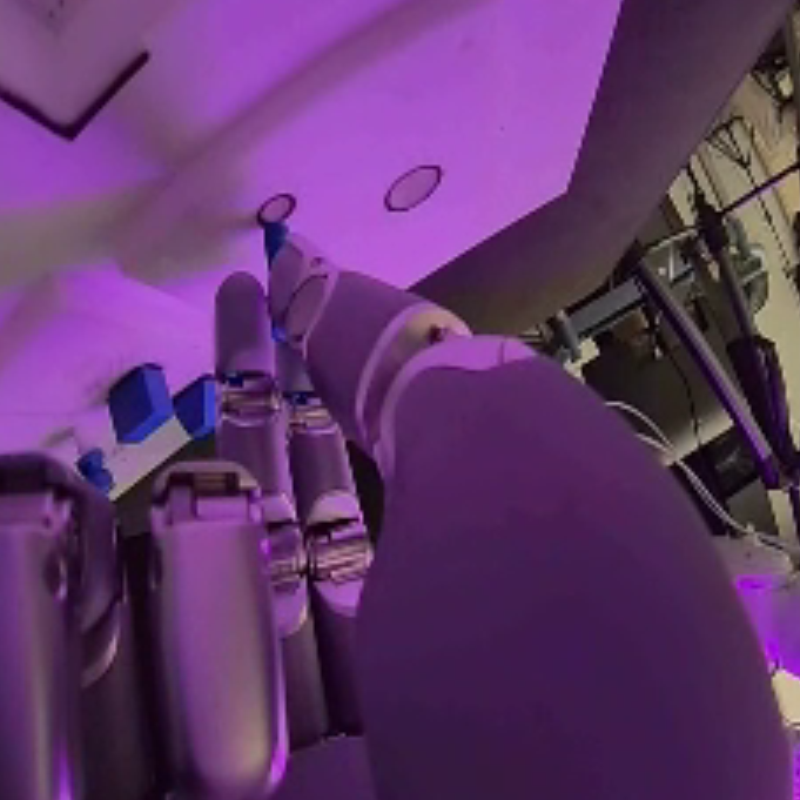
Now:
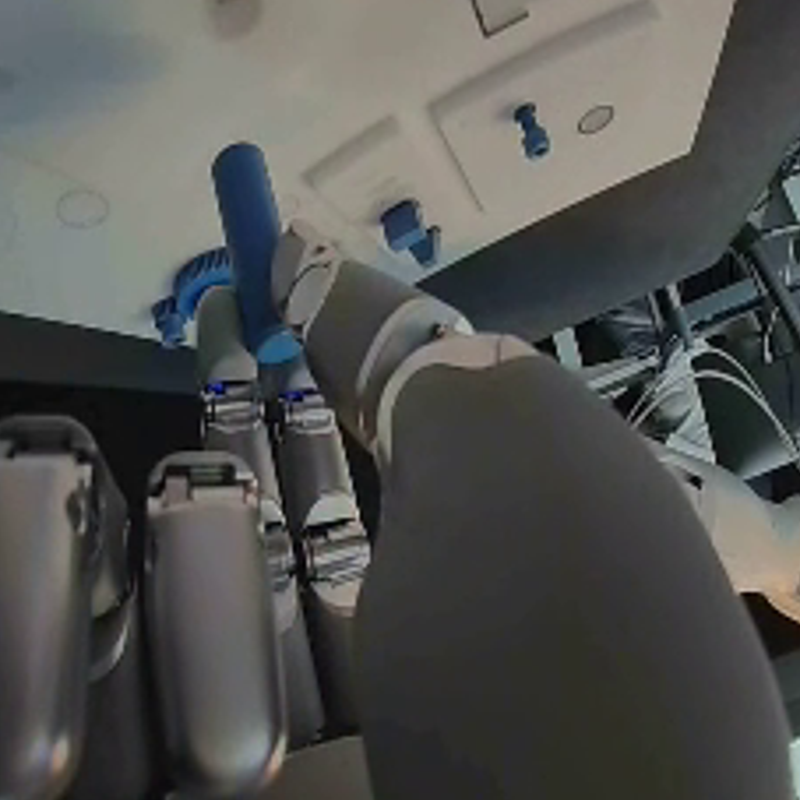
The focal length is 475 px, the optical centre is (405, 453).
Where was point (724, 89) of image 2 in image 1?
[611, 106]
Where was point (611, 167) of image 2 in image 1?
[454, 236]
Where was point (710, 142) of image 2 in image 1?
[590, 175]
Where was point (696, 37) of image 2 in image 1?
[569, 32]
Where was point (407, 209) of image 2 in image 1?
[137, 385]
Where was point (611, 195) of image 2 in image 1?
[462, 263]
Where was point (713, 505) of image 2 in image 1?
hidden
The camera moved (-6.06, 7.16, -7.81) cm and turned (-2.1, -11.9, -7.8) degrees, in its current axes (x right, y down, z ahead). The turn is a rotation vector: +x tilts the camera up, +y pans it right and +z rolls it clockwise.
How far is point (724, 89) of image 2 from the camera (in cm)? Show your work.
Match in image 1: (611, 106)
Lens distortion: too large to triangulate
Depth by eye ~ 22.8 cm
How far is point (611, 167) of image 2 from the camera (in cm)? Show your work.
Match in image 1: (454, 236)
Lens distortion: too large to triangulate
Depth by eye ~ 28.2 cm
